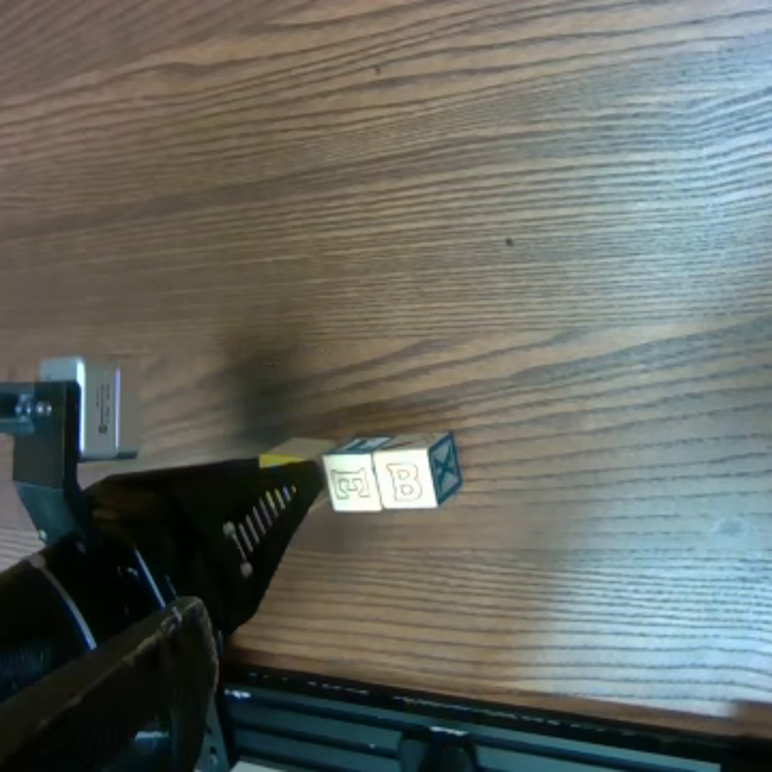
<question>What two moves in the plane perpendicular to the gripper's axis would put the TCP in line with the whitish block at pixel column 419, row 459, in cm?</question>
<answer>left 3.6 centimeters; down 9.9 centimeters</answer>
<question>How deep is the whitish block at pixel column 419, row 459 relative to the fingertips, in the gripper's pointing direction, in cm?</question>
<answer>around 21.3 centimeters</answer>
